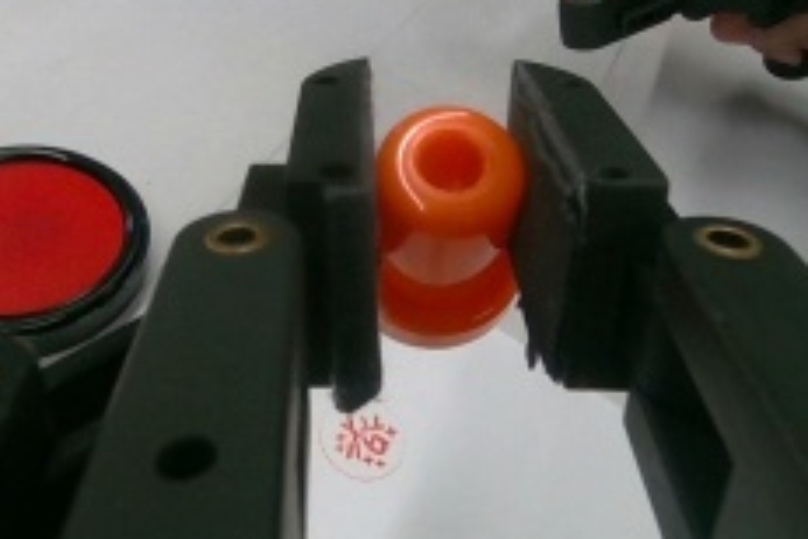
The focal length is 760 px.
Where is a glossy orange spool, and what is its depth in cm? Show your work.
Pixel: (452, 176)
Endpoints: (451, 110), (451, 344)
Apparent span = 344 - 110 = 234 px
Actual span ≈ 3.0 cm
Distance from the camera = focal length * actual span / apparent span = 760 * 3.0 / 234 = 9.7 cm
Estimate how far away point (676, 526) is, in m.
0.07
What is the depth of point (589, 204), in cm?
7.4
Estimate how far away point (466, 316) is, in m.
0.10
